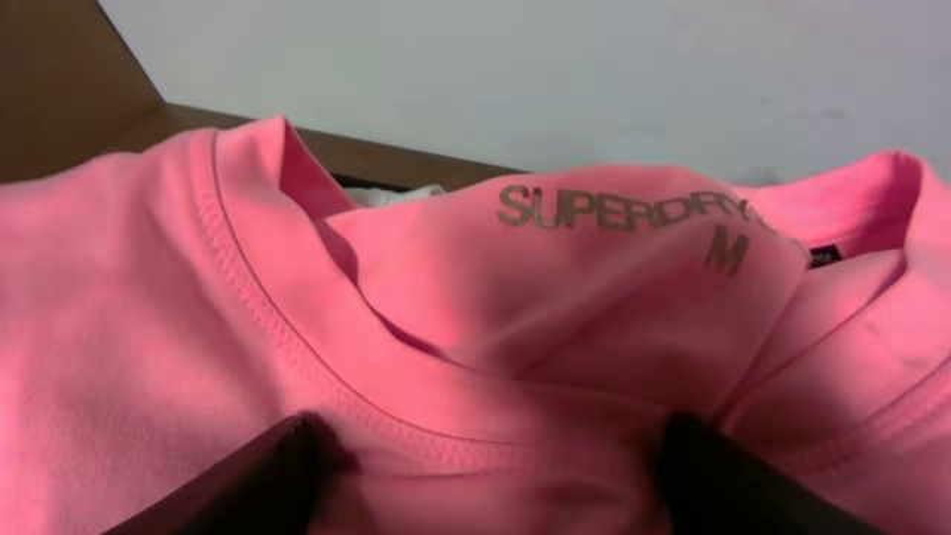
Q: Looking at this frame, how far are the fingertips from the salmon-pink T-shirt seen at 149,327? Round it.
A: 7 centimetres.
